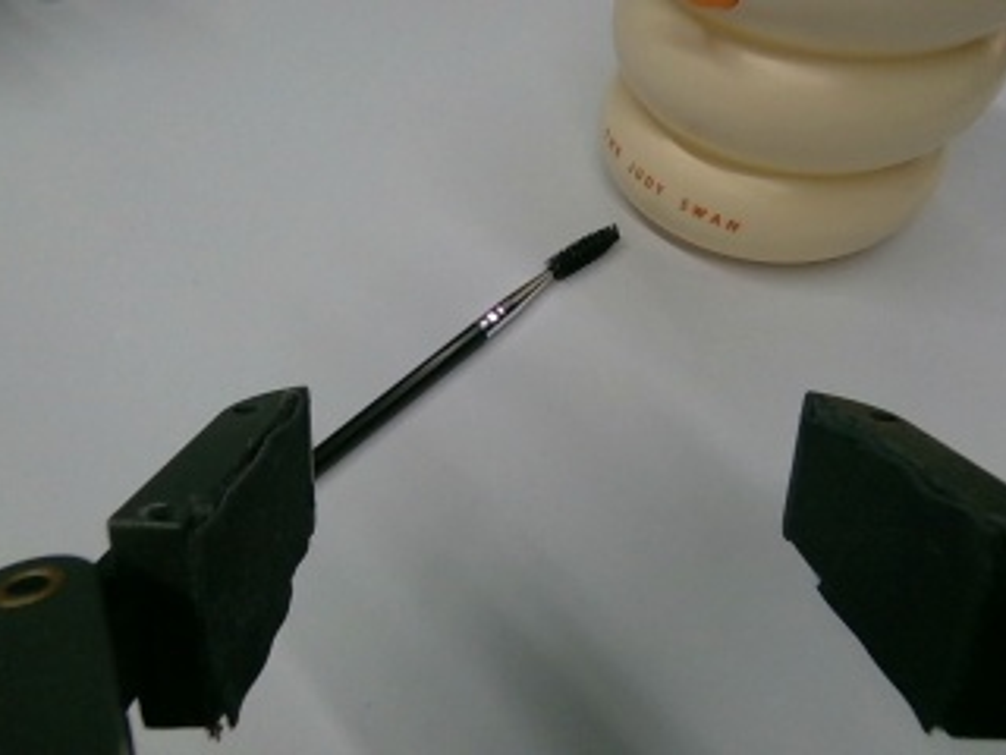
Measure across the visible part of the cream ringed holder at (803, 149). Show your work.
Physical span ≈ 9.0 cm
Edges: (602, 132), (957, 132)
Span in pixels = 957 - 602 = 355 px
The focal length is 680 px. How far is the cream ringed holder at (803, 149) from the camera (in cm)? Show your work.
Depth = focal length * physical span / span in pixels = 680 * 9.0 / 355 = 17.2 cm
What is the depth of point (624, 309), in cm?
19.6
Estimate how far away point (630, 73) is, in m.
0.184
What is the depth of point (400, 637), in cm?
14.8
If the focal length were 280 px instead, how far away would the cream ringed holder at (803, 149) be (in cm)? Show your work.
Depth = focal length * physical span / span in pixels = 280 * 9.0 / 355 = 7.1 cm
